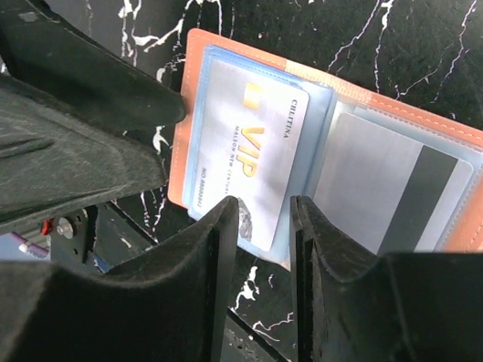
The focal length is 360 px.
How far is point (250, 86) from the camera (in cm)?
16.3
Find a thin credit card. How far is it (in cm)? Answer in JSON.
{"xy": [413, 184], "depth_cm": 13.8}
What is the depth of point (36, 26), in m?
0.16
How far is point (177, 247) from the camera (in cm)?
9.0
